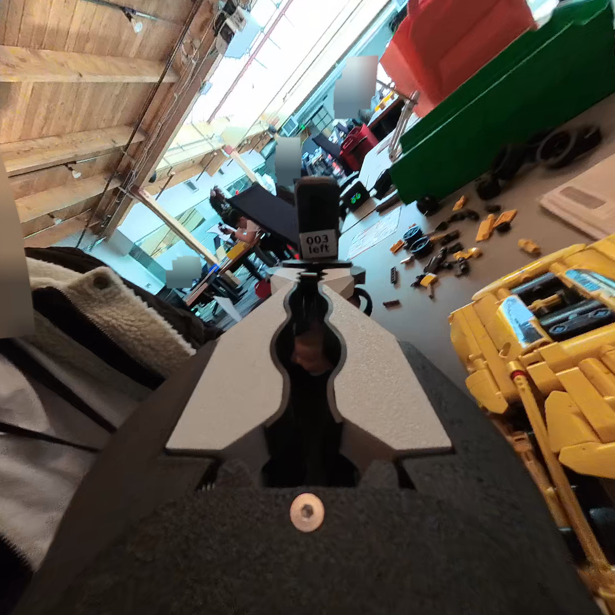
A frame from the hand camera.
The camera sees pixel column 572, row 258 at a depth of 17 cm.
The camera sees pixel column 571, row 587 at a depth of 4 cm.
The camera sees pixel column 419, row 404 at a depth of 7 cm.
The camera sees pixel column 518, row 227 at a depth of 31 cm.
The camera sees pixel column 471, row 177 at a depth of 47 cm.
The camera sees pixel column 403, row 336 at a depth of 31 cm.
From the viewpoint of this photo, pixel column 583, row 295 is 15 cm away.
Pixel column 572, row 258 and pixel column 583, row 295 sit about 4 cm from each other.
